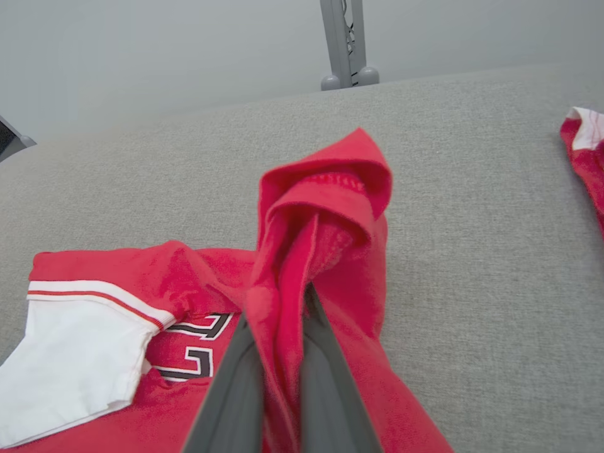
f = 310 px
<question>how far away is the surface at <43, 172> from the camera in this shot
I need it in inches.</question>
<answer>17.3 in.</answer>
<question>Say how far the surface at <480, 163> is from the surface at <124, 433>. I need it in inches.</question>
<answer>12.1 in.</answer>
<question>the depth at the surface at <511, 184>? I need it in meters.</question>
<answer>0.232 m.</answer>
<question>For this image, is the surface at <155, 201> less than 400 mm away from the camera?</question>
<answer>Yes.</answer>
